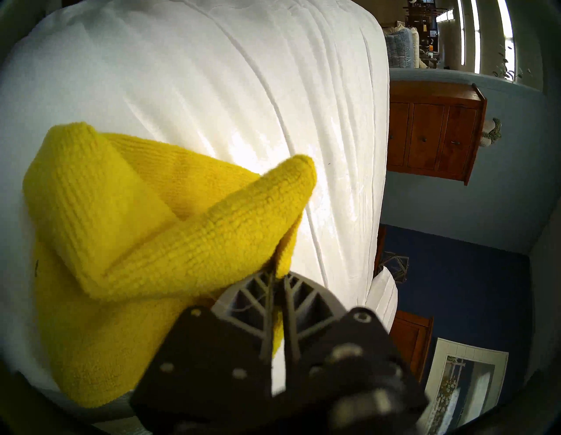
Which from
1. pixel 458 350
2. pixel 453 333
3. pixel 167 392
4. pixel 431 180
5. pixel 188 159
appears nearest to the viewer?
pixel 167 392

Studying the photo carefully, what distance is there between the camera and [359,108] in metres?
0.360

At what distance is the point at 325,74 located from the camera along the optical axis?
9.87 inches

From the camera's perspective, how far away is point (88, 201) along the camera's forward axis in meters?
0.065

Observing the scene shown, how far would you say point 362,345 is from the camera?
5.8 cm

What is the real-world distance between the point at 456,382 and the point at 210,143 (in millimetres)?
2248

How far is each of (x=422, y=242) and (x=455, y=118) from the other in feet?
4.914

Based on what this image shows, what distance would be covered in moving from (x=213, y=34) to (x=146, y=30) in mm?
50

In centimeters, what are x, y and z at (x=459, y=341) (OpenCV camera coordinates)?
(152.0, 106.6, 142.6)

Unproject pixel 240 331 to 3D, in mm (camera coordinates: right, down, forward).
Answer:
(-13, 40, 69)

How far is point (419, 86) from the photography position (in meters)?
1.342

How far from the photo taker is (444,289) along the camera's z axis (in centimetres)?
178.2

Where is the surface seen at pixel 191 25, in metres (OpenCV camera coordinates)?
(-0.064, -0.140, 0.135)

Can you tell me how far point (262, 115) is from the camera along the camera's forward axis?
17.9cm

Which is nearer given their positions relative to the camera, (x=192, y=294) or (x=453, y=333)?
(x=192, y=294)

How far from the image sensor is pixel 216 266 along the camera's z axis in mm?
87

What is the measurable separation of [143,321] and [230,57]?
18.2cm

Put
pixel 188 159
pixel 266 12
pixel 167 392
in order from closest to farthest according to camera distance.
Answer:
pixel 167 392, pixel 188 159, pixel 266 12

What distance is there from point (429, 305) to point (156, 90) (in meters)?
2.341

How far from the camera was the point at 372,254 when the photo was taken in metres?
1.027

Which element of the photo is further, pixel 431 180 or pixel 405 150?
pixel 431 180

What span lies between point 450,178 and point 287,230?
5.980ft

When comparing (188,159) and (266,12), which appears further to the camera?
(266,12)
